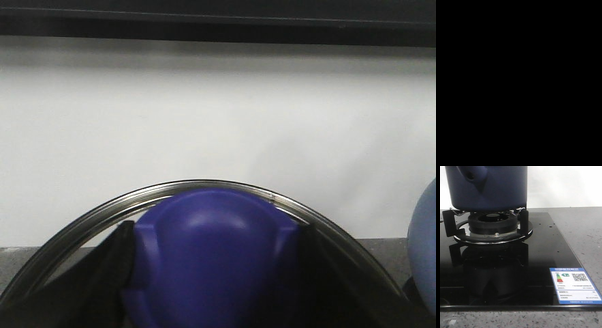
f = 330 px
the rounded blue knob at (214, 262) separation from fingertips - 0.2 inches
